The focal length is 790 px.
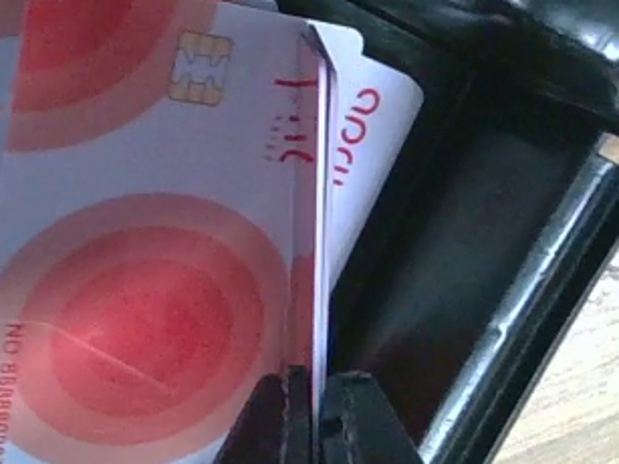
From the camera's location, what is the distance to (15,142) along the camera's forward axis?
0.392 feet

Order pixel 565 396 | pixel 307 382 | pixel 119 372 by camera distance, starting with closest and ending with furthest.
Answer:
pixel 307 382 → pixel 119 372 → pixel 565 396

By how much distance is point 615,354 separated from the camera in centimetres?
17.1

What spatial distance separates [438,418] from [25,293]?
6.7cm

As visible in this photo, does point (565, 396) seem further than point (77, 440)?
Yes

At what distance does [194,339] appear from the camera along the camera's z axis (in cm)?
13.7

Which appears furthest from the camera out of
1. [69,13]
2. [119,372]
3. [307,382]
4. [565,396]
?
[565,396]

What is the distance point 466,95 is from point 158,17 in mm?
56

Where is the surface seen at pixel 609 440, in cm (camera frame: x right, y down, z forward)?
(6.6, 4.5, 17.8)

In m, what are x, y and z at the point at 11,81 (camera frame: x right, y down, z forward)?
(-0.045, -0.023, 0.118)

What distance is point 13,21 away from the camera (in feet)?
0.38

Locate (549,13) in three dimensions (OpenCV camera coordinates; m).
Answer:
(0.021, -0.019, 0.068)

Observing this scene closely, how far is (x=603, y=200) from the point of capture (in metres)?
0.11

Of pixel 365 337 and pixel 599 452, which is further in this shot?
pixel 599 452

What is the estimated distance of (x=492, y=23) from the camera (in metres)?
0.08

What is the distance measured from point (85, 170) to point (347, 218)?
47mm

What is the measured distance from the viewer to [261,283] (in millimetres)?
136

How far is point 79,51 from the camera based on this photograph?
116 mm

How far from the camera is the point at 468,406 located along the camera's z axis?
0.12 meters

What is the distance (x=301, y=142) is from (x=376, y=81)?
0.71 inches

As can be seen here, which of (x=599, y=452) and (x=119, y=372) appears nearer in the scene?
(x=119, y=372)
